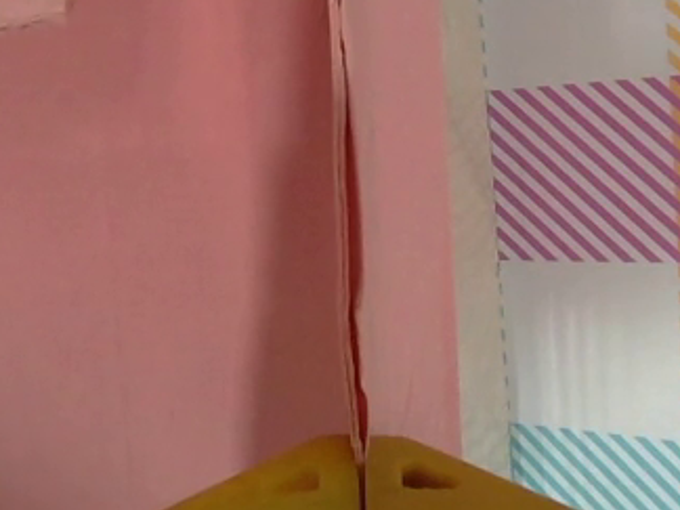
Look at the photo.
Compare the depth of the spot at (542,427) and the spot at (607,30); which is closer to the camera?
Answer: spot at (607,30)
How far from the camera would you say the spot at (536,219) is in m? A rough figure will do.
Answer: 0.41
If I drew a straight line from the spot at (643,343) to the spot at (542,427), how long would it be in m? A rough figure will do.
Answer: 0.07
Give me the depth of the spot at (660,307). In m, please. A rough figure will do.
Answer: 0.39
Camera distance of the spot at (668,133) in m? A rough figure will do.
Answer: 0.37
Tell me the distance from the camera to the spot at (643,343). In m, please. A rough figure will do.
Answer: 0.40
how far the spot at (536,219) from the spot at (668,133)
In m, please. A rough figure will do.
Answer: 0.08
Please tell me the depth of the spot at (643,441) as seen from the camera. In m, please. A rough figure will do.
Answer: 0.41
